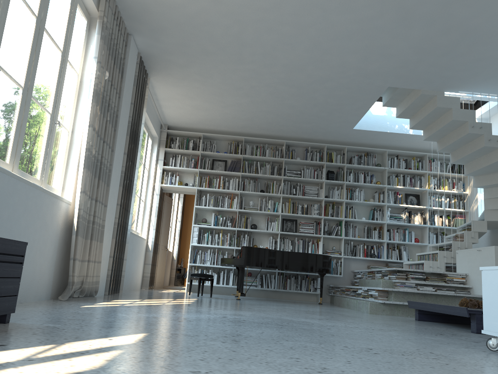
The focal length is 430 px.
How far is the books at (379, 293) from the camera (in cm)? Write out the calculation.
Opposite edges: (368, 293), (388, 293)
Actual size ≈ 26.9 cm
Size in the image = 388 − 368 = 20 px
Distance = focal length × actual size ÷ size in the image = 430 × 26.9 ÷ 20 = 578.4 cm
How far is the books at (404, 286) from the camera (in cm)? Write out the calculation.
Opposite edges: (393, 285), (415, 286)
Actual size ≈ 32.2 cm
Size in the image = √((415 − 393)² + (286 − 285)²) = 22 px
Distance = focal length × actual size ÷ size in the image = 430 × 32.2 ÷ 22 = 629.4 cm
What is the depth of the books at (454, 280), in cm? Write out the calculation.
Opposite edges: (443, 281), (465, 281)
Actual size ≈ 33.6 cm
Size in the image = 465 − 443 = 22 px
Distance = focal length × actual size ÷ size in the image = 430 × 33.6 ÷ 22 = 656.7 cm
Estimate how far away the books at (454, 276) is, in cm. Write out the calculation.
Opposite edges: (444, 275), (466, 276)
Actual size ≈ 32.5 cm
Size in the image = √((466 − 444)² + (276 − 275)²) = 22 px
Distance = focal length × actual size ÷ size in the image = 430 × 32.5 ÷ 22 = 635.2 cm
